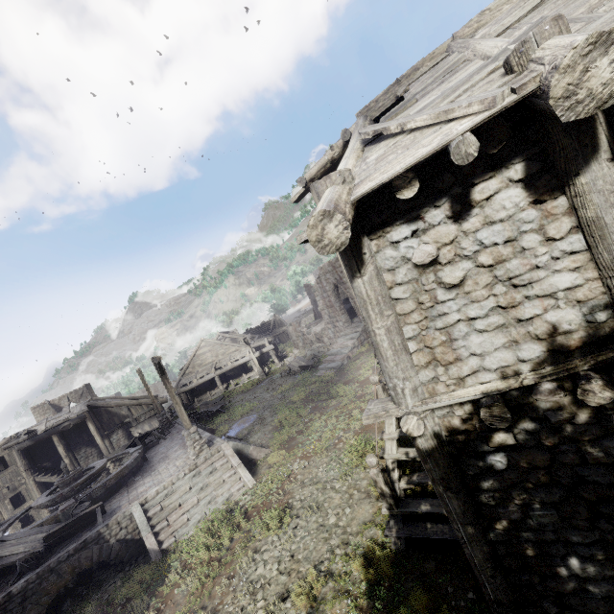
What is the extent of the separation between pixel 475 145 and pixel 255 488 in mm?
12714

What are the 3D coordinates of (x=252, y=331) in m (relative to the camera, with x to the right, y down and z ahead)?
(-11.24, 5.07, 63.66)

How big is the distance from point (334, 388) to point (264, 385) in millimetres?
10064

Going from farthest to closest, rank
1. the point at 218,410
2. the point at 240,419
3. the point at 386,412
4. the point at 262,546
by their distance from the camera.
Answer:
the point at 218,410
the point at 240,419
the point at 262,546
the point at 386,412

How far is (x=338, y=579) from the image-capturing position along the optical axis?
6652 mm

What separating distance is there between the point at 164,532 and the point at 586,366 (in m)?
13.2

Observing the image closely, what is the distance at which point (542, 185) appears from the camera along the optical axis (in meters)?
3.29

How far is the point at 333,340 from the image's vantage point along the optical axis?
29.3m

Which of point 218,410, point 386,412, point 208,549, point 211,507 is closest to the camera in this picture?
point 386,412

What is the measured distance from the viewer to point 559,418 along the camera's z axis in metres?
3.50

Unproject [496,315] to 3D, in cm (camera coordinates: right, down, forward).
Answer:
(229, 10, 371)

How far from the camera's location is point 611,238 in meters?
3.01

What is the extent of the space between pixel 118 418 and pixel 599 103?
112 feet

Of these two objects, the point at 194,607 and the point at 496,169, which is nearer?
the point at 496,169

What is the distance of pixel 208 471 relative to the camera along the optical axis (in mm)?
12508

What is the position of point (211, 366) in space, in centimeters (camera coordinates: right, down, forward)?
(-1082, 680, 3481)

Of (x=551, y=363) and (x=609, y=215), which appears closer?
(x=609, y=215)

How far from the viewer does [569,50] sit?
2.38 meters

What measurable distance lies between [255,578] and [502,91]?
10558mm

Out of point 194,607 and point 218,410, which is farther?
point 218,410

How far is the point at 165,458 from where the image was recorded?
15516 millimetres

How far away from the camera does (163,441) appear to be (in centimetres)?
1894

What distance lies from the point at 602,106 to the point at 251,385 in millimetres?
30759
